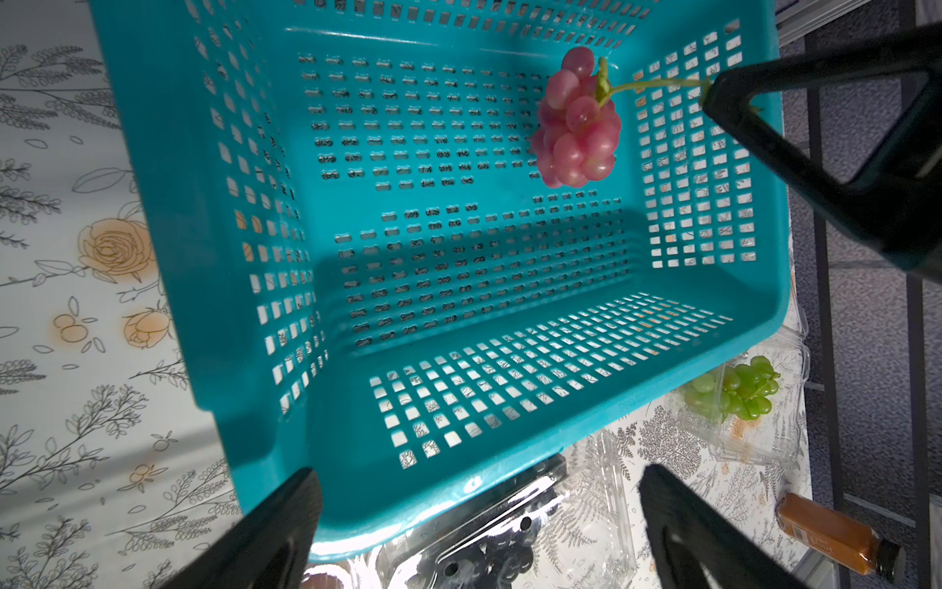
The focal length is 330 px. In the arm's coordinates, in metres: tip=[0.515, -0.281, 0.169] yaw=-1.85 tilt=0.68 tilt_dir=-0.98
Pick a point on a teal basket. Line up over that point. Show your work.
Teal basket: at (427, 313)
Going straight down, the gripper lands at: (400, 403)
Error right in the image ≈ 0.032 m
Error up in the image ≈ 0.040 m
Image right, in the arm's axes = (cos(yaw), sin(yaw)) = (cos(-1.85), sin(-1.85)) = (-0.276, -0.961)
Image up, in the arm's axes = (-sin(yaw), cos(yaw)) = (0.961, -0.276)
Move = error right * image right + error up * image up = 0.032 * (-0.276, -0.961) + 0.040 * (0.961, -0.276) = (0.030, -0.042) m
Goal = tip + move = (0.515, -0.281) + (0.030, -0.042) = (0.545, -0.323) m
Distance to move = sqrt(0.030^2 + (-0.042)^2) = 0.052 m
Lined up before the move (within 0.02 m)? 0.052 >= 0.02, so no
